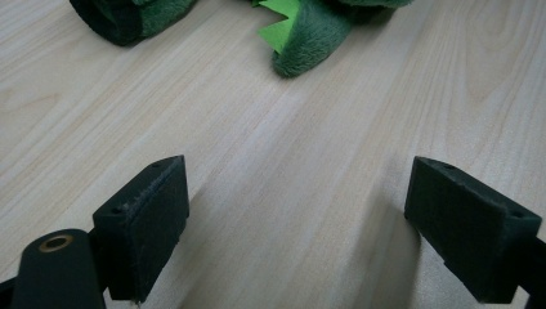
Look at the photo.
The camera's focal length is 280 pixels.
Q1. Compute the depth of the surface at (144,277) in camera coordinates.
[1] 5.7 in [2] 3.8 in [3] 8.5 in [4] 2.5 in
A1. [4]

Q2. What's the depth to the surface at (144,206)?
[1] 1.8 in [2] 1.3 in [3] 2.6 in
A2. [3]

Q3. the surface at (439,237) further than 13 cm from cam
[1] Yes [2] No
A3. [2]

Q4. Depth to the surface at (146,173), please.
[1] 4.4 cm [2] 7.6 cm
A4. [2]

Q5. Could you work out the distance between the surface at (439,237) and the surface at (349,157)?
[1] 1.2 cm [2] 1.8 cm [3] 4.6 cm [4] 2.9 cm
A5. [3]

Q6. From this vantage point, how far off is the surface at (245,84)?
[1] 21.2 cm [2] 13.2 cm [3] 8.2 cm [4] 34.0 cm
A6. [2]

